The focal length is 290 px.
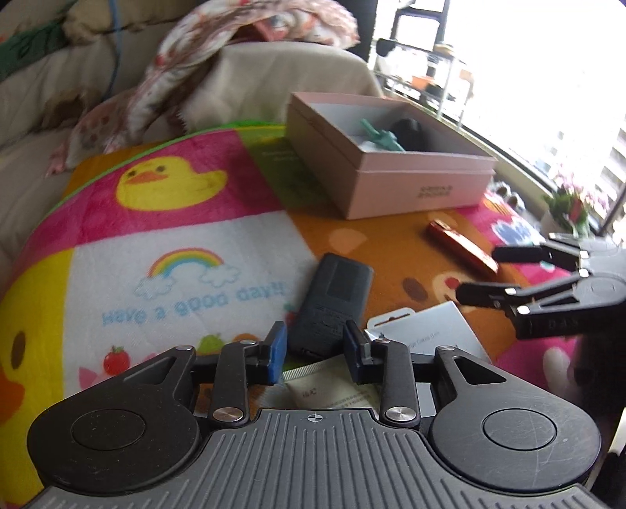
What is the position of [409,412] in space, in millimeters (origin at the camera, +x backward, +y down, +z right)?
(-61, 37, 23)

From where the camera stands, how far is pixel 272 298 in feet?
0.64

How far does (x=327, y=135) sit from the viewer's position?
0.893 feet

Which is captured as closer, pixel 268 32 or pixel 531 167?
pixel 268 32

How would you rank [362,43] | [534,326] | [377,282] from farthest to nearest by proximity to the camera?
[362,43], [377,282], [534,326]

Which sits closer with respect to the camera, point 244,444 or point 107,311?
point 244,444

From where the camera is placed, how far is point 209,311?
17.6cm

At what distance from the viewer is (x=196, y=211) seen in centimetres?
24.9

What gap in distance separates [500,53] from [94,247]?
2.78 m

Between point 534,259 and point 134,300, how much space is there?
0.34 m

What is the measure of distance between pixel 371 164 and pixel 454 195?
0.13 metres

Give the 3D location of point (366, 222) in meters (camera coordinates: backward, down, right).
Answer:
(-0.269, -0.033, 0.048)

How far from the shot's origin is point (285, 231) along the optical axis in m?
0.25

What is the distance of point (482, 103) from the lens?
76.41 inches

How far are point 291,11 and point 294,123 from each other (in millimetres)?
237

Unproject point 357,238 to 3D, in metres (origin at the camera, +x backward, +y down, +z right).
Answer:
(-0.252, -0.018, 0.037)

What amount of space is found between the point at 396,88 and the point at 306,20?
2644 mm

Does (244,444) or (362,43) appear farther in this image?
(362,43)

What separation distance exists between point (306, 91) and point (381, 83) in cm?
265.7

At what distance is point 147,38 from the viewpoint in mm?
633

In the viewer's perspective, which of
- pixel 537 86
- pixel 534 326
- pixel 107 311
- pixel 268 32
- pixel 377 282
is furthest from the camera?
pixel 537 86

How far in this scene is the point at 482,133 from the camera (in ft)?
6.37

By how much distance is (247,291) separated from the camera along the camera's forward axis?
0.19 m
